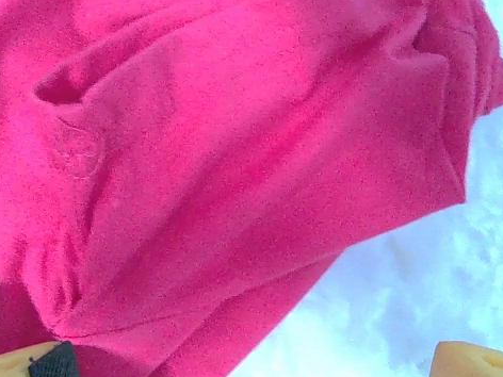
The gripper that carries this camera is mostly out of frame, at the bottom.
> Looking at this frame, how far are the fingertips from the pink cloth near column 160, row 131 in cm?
7.4 centimeters
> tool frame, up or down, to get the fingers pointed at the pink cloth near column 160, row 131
up
